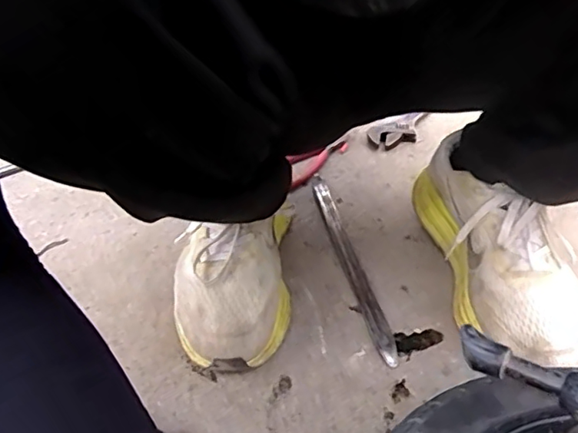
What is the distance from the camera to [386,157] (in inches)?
29.37

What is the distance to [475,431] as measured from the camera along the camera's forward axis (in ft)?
1.104

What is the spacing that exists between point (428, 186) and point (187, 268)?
10.47 inches

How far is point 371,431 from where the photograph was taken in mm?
437

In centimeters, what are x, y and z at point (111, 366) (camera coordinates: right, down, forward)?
(-8.6, 7.2, 26.8)

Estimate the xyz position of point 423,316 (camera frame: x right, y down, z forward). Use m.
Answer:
(0.126, 0.094, 0.522)

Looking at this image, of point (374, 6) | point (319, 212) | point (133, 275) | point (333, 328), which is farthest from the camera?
point (319, 212)

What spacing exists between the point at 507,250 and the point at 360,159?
313 mm

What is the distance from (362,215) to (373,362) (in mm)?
211

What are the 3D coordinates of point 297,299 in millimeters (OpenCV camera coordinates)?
(9, 82, 556)

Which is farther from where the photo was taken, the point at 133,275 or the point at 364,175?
the point at 364,175

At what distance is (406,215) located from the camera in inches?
25.22

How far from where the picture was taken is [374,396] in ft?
1.506

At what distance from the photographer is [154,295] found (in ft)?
1.835

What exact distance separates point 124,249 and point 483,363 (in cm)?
43.4

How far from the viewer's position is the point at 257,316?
18.90 inches

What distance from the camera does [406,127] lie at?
77.5cm

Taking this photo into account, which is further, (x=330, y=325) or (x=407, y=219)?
(x=407, y=219)

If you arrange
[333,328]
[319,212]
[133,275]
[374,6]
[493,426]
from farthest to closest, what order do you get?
[319,212] → [133,275] → [333,328] → [493,426] → [374,6]

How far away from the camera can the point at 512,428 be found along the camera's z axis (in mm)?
344

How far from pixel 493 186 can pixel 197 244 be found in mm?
272

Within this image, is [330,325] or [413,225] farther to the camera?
[413,225]

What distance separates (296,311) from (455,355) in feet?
0.497
